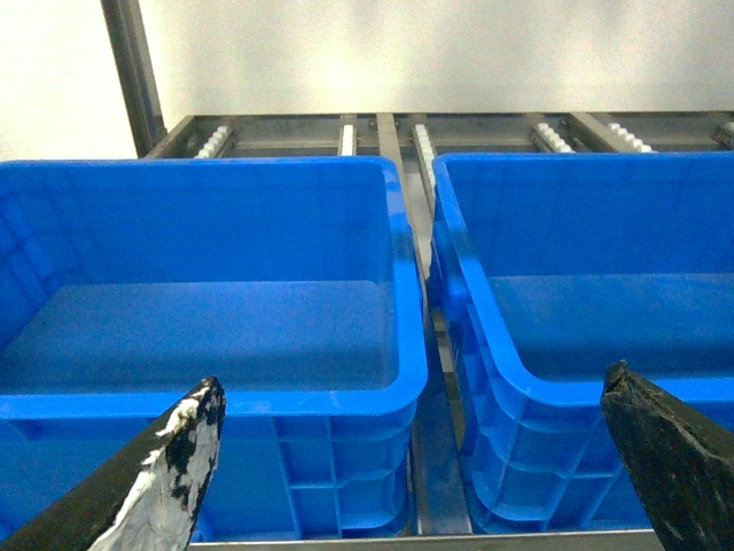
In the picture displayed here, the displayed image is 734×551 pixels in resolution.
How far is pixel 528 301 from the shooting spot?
1.771 feet

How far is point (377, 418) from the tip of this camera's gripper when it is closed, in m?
0.15

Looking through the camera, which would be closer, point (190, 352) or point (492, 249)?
point (190, 352)

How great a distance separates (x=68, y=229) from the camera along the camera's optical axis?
20.18 inches

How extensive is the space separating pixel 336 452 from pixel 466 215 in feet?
1.08

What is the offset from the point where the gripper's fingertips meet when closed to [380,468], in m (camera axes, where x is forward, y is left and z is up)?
(0.183, 0.008, -0.088)

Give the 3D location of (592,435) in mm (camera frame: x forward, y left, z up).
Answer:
(259, -119, -82)

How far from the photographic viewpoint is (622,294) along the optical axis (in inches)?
21.72

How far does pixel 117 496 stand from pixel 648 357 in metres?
0.53

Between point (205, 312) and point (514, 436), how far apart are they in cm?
37.9

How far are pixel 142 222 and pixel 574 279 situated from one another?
1.661 ft

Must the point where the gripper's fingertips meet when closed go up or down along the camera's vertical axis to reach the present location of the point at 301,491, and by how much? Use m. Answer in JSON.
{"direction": "down", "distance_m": 0.104}

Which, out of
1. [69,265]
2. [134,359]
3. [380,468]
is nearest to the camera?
[380,468]

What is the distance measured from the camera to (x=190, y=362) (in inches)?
18.72

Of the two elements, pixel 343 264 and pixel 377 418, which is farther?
pixel 343 264

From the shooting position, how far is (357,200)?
1.630 ft

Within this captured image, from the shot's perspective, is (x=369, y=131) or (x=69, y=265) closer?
(x=69, y=265)

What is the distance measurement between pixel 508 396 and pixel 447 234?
163 mm

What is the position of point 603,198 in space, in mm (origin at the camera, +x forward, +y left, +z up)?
(511, -247, 99)

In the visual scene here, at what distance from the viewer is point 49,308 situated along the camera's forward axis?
52.9 centimetres

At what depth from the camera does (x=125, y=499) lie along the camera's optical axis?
67mm

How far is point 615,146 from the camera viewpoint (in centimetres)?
90.8

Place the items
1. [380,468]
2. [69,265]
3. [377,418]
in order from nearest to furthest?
[377,418] → [380,468] → [69,265]

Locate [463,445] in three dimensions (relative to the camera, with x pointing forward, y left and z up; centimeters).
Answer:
(36.4, -6.6, -12.4)

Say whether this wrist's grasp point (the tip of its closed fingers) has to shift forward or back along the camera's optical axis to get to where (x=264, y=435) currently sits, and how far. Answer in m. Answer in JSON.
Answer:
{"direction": "forward", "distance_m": 0.147}

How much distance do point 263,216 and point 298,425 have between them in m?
0.32

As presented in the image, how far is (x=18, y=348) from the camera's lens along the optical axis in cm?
48.5
